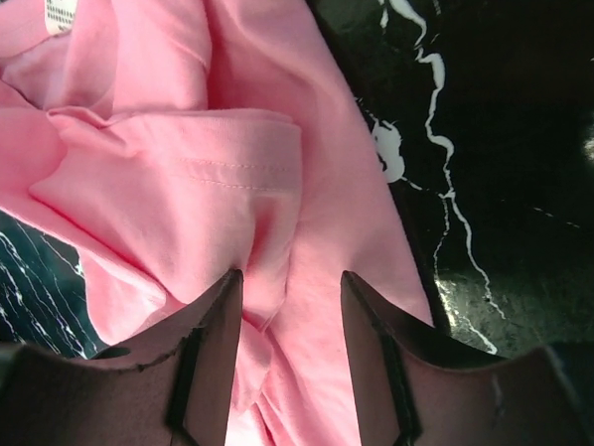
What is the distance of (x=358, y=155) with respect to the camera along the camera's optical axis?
0.420ft

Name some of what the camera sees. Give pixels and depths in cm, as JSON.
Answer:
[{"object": "white neck label", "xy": [61, 9], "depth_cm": 16.8}]

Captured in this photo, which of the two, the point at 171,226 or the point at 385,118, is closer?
the point at 385,118

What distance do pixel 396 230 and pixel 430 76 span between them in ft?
0.163

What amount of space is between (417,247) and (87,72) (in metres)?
0.161

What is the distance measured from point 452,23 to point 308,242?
0.287 feet

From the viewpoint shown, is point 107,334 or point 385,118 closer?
point 385,118

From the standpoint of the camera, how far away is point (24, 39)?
0.192 m

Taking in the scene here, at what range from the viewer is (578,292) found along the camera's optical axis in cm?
11.8

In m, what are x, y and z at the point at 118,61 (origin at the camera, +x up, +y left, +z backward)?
(0.064, 0.071, -0.154)

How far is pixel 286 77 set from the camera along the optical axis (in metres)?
0.127

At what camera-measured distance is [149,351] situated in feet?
0.245

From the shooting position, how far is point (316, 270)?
15.9cm

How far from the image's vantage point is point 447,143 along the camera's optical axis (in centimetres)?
12.0

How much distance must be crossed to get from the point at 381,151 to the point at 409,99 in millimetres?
19

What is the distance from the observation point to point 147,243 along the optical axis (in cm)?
15.2

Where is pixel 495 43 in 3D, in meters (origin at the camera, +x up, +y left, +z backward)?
(0.048, -0.052, -0.103)

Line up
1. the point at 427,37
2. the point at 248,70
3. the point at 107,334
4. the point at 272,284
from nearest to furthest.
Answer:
1. the point at 427,37
2. the point at 248,70
3. the point at 272,284
4. the point at 107,334
